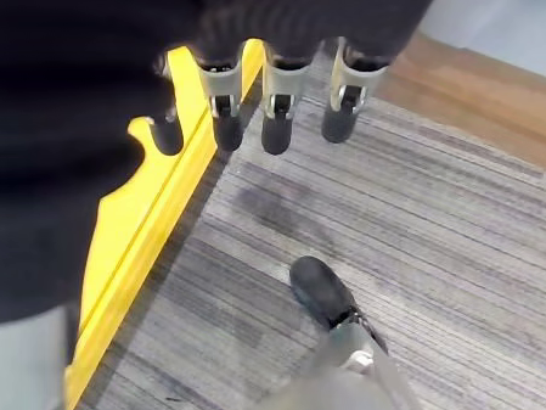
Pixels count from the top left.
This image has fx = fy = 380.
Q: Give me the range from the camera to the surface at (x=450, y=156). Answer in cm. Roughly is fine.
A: Somewhere near 63 cm.
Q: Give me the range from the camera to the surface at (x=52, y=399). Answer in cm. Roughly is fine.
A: Somewhere near 8 cm.
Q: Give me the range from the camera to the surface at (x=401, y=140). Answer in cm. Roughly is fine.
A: Somewhere near 64 cm.
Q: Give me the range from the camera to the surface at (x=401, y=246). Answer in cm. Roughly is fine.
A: Somewhere near 61 cm.
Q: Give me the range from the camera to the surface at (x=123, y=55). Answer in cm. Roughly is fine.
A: Somewhere near 6 cm.
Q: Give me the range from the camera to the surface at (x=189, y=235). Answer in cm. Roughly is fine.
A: Somewhere near 62 cm.
